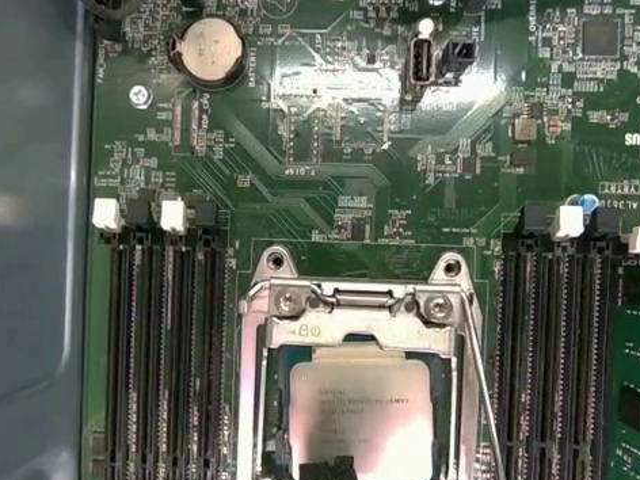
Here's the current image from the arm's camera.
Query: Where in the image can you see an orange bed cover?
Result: No orange bed cover in view, so I can't say.
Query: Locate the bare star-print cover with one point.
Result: I don't see the bare star-print cover anywhere in the frame.
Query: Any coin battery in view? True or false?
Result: True
